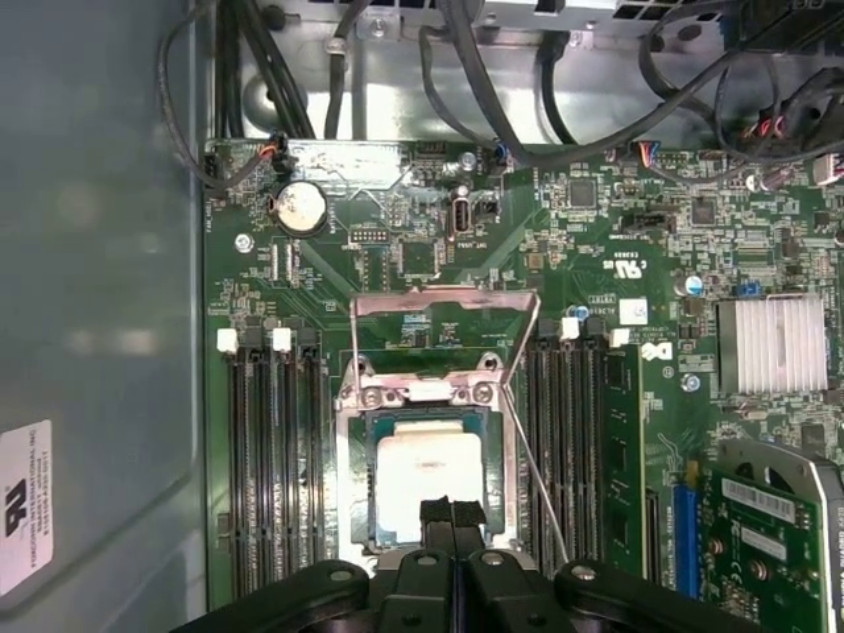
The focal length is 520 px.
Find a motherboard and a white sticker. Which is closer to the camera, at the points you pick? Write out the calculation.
Motherboard: pixel (417, 302), depth ≈ 22.1 cm
White sticker: pixel (24, 447), depth ≈ 10.3 cm
Comparison: 10.3 < 22.1
Closer to the camera: white sticker
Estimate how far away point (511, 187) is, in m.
0.230
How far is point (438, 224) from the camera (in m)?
0.226
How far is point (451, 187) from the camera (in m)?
0.227
